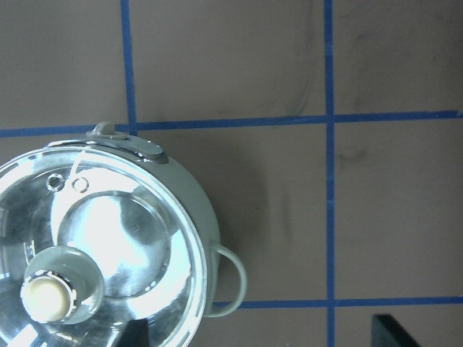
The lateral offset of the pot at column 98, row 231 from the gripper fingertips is 0.159 m left.
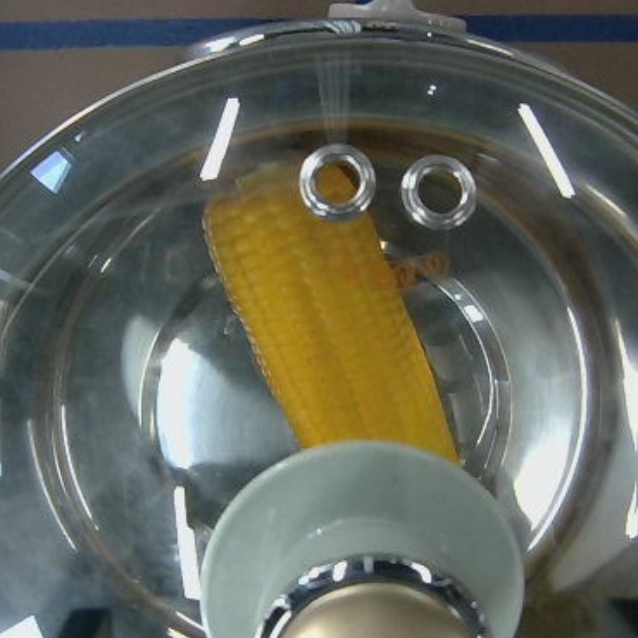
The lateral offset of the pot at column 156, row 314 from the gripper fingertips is 0.059 m left.
